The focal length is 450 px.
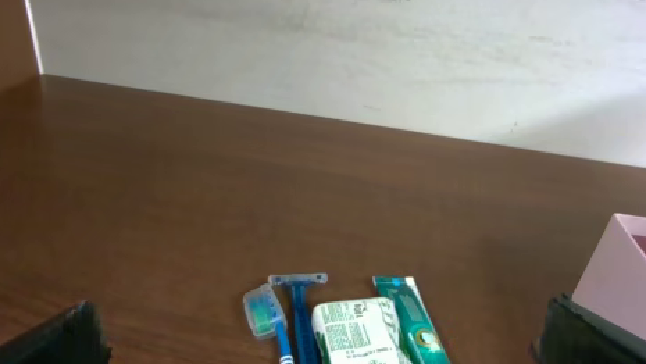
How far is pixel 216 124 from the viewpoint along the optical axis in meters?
0.598

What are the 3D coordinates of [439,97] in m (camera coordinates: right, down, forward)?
(0.156, -0.113, 0.599)

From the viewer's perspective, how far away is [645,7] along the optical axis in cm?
50.2

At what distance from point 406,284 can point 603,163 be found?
39.7 cm

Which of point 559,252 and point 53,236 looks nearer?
point 53,236

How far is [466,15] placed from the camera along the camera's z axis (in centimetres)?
54.3

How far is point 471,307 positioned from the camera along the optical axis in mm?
352

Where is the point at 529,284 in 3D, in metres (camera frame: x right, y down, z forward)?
(0.174, 0.086, 0.381)

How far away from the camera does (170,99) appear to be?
2.170 feet

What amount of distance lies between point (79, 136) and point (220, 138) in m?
0.166

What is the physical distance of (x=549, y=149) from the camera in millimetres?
605

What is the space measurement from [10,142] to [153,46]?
229 mm

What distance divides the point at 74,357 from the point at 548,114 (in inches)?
24.23

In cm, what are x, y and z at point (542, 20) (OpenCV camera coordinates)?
(26.3, -19.4, 53.0)

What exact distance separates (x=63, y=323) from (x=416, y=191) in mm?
438

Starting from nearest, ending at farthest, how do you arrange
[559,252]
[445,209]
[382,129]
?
[559,252] → [445,209] → [382,129]

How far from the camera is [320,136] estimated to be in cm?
59.0

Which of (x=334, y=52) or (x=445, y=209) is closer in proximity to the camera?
(x=445, y=209)

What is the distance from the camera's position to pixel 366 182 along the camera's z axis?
501 millimetres

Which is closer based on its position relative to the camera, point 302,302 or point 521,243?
point 302,302

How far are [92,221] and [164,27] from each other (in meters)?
0.337

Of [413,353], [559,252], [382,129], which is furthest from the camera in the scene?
[382,129]

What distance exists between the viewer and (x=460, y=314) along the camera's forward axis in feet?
1.133
